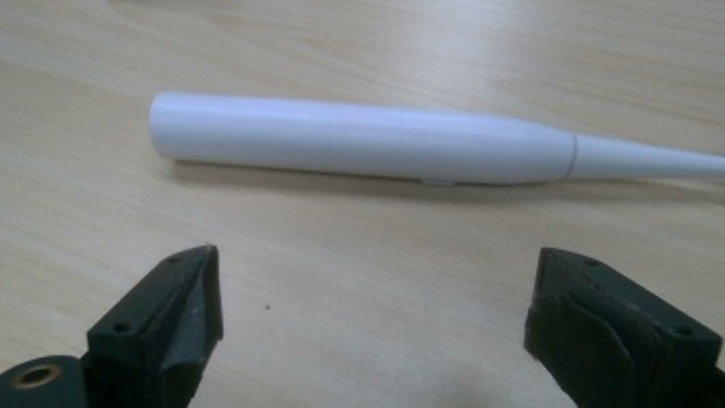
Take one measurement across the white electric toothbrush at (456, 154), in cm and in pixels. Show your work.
Actual size ~ 2.4 cm
Edge pixels: (454, 182), (459, 115)
Size in pixels = sqrt((459 - 454)**2 + (182 - 115)**2) = 67 px
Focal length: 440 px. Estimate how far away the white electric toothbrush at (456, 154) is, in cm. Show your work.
Depth = focal length * actual size / size in pixels = 440 * 2.4 / 67 = 15.8 cm
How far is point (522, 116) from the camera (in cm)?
18.2
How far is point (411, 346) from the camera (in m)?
0.137
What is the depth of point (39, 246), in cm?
16.4
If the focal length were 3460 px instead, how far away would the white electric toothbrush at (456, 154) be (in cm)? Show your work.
Depth = focal length * actual size / size in pixels = 3460 * 2.4 / 67 = 123.9 cm
